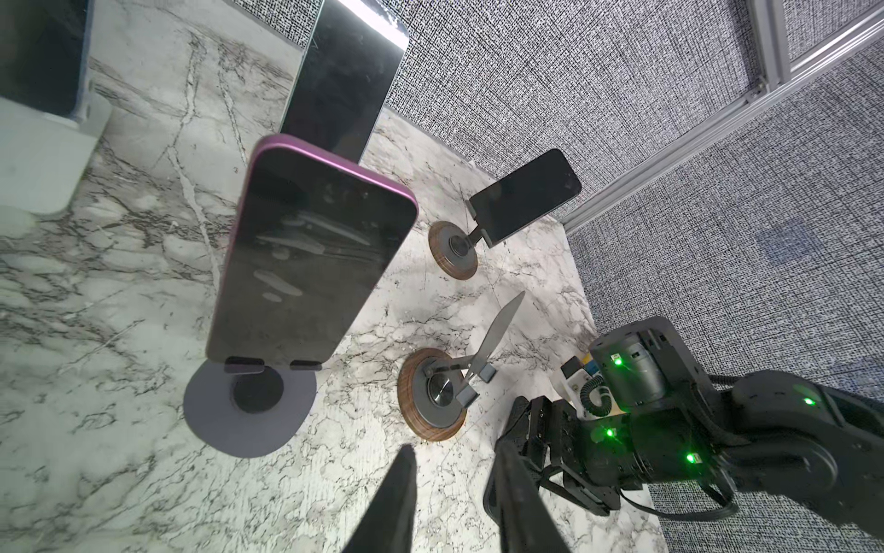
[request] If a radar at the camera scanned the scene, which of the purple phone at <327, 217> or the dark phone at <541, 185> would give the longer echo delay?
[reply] the dark phone
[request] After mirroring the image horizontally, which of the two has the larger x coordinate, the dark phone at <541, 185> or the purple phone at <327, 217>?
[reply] the purple phone
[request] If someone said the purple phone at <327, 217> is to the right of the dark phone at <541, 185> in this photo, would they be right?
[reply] no
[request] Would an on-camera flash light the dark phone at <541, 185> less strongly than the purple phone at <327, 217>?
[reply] yes
